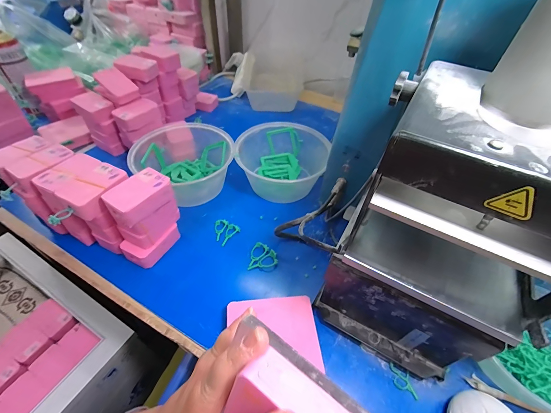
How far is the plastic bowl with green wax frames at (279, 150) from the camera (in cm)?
49.9
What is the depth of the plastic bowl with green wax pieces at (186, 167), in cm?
47.7
